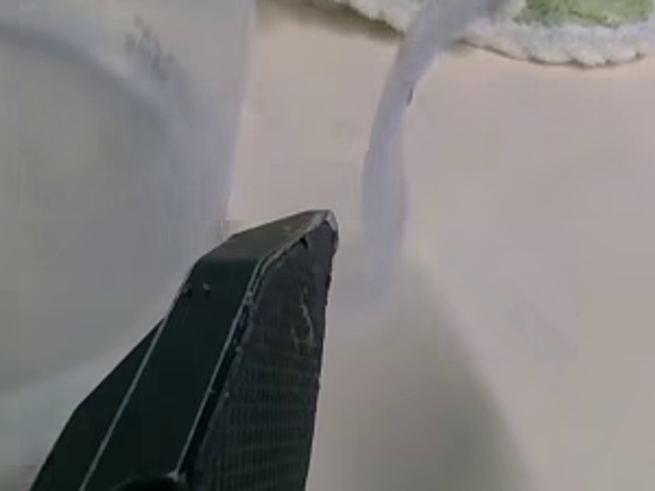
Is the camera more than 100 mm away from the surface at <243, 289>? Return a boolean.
false
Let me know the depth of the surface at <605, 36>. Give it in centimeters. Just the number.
23.7
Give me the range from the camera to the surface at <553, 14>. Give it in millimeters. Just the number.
235
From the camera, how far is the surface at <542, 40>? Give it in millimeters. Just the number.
228
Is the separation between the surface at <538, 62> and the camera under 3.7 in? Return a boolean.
false
